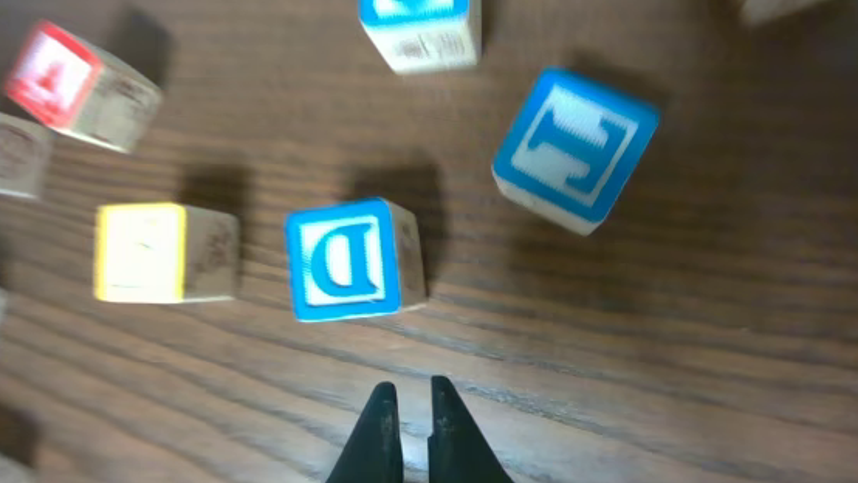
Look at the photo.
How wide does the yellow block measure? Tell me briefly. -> Something like 0.031 m.
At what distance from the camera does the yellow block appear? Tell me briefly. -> I'd estimate 0.151 m.
